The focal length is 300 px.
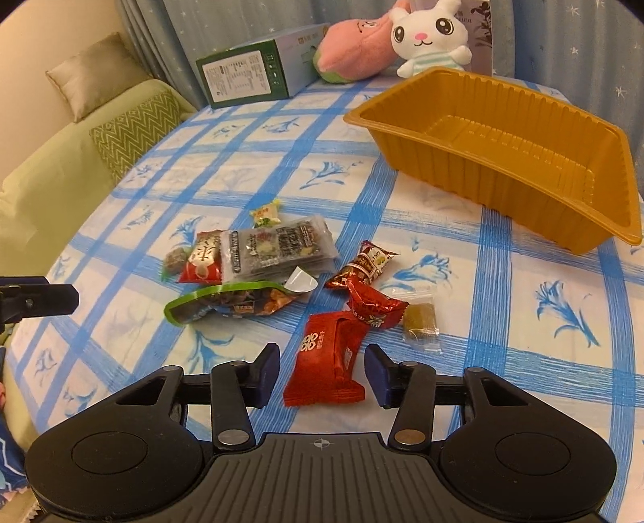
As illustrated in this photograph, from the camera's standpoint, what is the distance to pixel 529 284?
7.35 inches

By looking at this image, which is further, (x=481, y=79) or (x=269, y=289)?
(x=481, y=79)

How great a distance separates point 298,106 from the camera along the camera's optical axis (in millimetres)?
457

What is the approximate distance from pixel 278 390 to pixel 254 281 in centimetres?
7.5

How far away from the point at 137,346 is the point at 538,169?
0.440 metres

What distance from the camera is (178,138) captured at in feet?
1.627

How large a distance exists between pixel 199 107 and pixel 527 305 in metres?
1.553

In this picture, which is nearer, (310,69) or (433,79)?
(433,79)

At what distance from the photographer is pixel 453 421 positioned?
147mm

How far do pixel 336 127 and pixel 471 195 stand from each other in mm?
221

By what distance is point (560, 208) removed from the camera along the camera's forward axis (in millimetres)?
163

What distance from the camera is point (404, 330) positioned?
0.611 feet

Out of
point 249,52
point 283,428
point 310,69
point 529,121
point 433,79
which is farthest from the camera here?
point 310,69

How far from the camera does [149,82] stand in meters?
1.039

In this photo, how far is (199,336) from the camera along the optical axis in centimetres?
22.0

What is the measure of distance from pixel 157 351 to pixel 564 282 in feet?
1.088

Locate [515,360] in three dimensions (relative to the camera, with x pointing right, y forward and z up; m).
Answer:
(0.124, 0.158, -0.052)

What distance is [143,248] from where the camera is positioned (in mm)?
308

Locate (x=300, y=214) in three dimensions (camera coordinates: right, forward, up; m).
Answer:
(-0.020, 0.280, 0.061)

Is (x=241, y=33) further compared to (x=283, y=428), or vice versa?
(x=241, y=33)

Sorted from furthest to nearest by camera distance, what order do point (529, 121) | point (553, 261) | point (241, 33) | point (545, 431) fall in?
point (241, 33) > point (529, 121) > point (553, 261) > point (545, 431)

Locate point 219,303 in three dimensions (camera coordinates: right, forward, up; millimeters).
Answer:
(-71, 203, -17)

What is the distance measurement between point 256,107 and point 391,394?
56.5 cm
